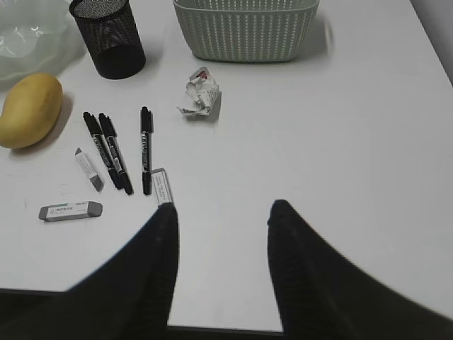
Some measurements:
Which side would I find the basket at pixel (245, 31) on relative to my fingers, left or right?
The basket at pixel (245, 31) is positioned to the gripper's right.
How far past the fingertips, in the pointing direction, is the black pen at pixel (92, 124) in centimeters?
Moving straight along its axis, the tool tip reaches the level of the black pen at pixel (92, 124) after 32.9 centimetres.
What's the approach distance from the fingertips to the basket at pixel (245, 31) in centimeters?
Only counting the approach direction, the basket at pixel (245, 31) is forward of the fingertip plane by 40.1 centimetres.
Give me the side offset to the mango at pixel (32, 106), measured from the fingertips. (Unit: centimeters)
The arm's lateral step to align the jaws with the mango at pixel (32, 106) is 22.3 centimetres to the left.
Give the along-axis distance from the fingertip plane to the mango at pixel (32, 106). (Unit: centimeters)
The forward distance from the fingertips along the tool axis to the mango at pixel (32, 106) is 31.0 centimetres.
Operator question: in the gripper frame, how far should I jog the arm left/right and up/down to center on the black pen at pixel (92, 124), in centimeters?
The in-plane displacement from the gripper axis to the black pen at pixel (92, 124) amounts to 16.3 centimetres to the left and 7.4 centimetres down.
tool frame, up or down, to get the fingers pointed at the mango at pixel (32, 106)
To aim directly at the mango at pixel (32, 106), the end effector must shift, in its own frame, down.
